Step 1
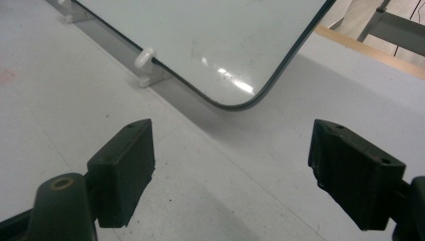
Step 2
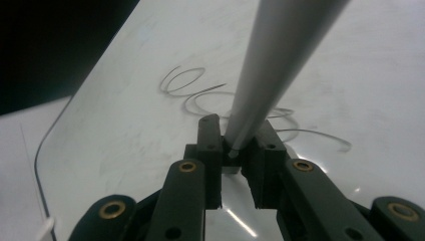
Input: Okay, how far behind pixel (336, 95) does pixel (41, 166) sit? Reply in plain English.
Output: It's 133 millimeters farther away.
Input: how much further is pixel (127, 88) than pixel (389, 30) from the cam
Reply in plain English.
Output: Roughly 103 millimeters farther from the camera.
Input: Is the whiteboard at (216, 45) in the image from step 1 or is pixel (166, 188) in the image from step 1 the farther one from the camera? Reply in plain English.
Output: That would be the whiteboard at (216, 45) in the image from step 1.
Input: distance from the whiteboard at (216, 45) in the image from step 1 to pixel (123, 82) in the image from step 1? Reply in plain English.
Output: Around 107 millimeters, point to point.
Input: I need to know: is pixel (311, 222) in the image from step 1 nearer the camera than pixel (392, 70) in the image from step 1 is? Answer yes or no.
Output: yes
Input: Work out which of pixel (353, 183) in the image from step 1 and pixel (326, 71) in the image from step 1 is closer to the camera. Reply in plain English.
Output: Pixel (353, 183) in the image from step 1 is closer.
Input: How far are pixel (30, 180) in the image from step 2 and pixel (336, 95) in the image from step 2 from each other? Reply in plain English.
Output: Around 345 millimeters.
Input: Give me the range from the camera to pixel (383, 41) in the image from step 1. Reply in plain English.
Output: About 1517 millimeters.
